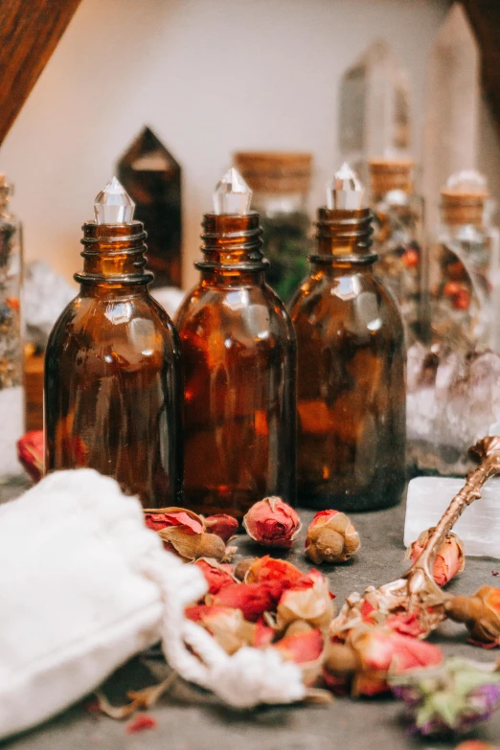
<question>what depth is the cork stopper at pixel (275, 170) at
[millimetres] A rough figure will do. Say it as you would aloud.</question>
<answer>Five hundred seven millimetres.</answer>
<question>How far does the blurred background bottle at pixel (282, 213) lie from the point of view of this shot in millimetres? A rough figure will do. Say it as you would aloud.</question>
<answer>Five hundred seven millimetres.</answer>
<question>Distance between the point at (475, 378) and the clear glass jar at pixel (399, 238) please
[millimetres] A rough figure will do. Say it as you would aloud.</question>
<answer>One hundred twenty-six millimetres.</answer>
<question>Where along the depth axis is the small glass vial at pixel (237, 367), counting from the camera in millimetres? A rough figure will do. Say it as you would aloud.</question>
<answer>Three hundred fifty-eight millimetres.</answer>
